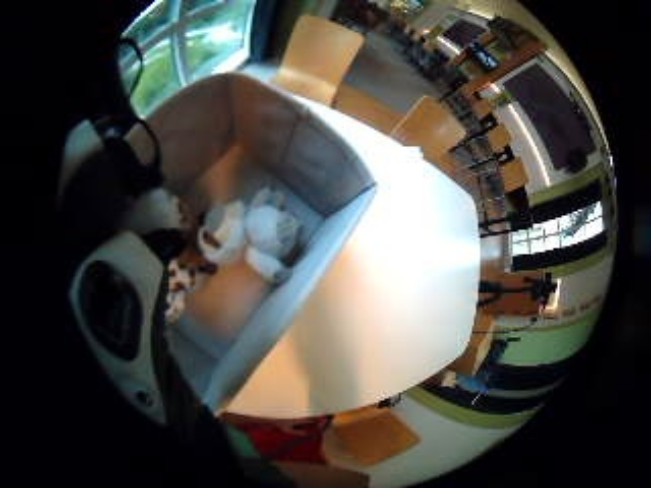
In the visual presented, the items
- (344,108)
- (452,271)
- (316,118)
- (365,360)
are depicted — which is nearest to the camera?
(316,118)

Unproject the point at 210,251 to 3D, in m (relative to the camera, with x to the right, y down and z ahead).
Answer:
(-0.160, 0.022, 0.172)

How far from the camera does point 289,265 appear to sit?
0.229 meters

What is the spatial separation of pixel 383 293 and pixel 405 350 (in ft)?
0.655

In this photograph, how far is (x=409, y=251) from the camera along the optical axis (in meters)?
0.363

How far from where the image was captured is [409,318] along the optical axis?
339 mm

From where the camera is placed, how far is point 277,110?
0.147 m

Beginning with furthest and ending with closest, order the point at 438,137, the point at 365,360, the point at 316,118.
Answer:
the point at 438,137 → the point at 365,360 → the point at 316,118

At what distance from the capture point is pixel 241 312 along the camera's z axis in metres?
0.203

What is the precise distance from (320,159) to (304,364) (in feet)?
1.191

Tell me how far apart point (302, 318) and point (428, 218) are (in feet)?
1.382

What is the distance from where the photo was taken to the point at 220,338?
0.180 metres

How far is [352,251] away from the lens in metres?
0.315

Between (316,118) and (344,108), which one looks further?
(344,108)

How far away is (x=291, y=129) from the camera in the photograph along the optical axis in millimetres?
162

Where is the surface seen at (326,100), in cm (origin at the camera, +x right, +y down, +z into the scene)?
(-2.4, -80.7, 73.2)

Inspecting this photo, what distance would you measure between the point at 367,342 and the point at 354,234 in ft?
0.809

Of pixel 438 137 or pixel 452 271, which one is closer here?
pixel 452 271

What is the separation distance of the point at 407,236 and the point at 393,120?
185.0cm

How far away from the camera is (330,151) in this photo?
16.3cm

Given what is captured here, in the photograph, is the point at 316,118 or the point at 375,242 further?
the point at 375,242

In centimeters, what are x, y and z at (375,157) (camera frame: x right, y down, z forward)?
(11.9, -20.6, 37.4)

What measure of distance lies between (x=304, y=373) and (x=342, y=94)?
7.916ft
